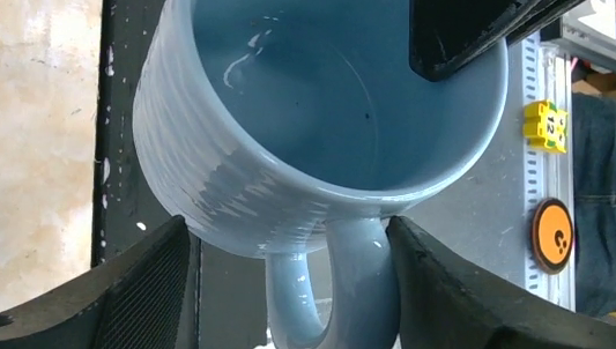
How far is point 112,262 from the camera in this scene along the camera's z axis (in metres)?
0.105

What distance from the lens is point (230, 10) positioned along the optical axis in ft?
0.500

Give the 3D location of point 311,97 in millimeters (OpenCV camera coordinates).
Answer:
(1, -27, 174)

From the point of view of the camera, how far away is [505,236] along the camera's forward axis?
0.553 metres

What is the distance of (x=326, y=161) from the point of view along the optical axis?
0.554 ft

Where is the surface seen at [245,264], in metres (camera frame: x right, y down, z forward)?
(-0.043, 0.060, 0.337)

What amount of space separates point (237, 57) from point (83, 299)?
102mm

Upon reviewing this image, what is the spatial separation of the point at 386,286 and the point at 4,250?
21.9 centimetres

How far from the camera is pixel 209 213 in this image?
13.6 cm

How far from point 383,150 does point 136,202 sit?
18.1 cm

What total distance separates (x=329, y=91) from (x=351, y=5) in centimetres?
3.0

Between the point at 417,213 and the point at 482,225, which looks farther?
the point at 482,225

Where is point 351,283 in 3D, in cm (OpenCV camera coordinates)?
(1.0, 2.6, 12.0)

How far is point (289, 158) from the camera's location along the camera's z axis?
0.166 meters

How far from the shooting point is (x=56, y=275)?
0.267m

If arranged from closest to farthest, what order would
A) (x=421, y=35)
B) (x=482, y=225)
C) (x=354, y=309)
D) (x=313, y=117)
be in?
1. (x=354, y=309)
2. (x=421, y=35)
3. (x=313, y=117)
4. (x=482, y=225)

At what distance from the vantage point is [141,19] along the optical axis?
300 millimetres

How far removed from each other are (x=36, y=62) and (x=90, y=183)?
72mm

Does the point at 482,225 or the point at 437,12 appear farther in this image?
the point at 482,225

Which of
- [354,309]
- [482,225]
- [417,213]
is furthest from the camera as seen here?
[482,225]

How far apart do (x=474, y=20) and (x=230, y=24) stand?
0.242 ft

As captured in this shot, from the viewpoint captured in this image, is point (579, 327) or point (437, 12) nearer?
point (579, 327)

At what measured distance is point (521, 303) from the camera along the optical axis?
8.8 cm
